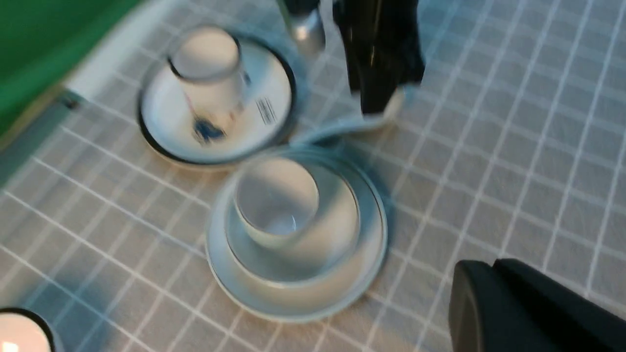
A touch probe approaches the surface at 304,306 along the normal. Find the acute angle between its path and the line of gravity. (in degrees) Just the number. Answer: 20
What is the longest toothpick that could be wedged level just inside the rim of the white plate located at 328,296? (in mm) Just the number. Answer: 170
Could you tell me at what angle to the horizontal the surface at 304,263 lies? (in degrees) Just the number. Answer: 22
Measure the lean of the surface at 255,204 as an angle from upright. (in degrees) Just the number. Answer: 36
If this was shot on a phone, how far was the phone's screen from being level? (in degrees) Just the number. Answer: 30
